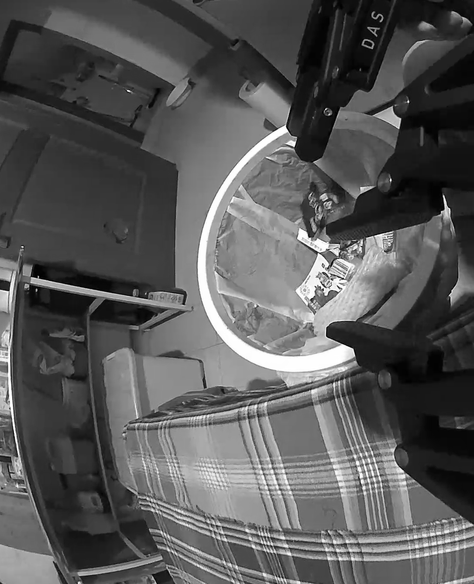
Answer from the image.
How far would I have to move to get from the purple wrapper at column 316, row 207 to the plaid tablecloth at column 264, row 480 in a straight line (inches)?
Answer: 10.8 inches
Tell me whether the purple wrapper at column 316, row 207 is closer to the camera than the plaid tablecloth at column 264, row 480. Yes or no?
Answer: No
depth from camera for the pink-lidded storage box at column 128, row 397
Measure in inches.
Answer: 30.5 inches
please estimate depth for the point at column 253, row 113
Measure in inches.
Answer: 42.3 inches
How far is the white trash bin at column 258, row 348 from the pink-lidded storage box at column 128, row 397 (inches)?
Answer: 28.8 inches
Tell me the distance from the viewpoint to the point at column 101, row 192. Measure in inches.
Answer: 42.6 inches
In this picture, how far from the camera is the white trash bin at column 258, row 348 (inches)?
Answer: 8.5 inches
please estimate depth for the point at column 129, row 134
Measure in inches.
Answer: 88.1 inches
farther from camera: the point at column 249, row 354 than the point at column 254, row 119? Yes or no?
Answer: No
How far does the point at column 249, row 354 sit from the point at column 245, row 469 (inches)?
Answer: 3.8 inches
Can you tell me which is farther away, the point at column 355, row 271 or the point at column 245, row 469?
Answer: The point at column 355, row 271
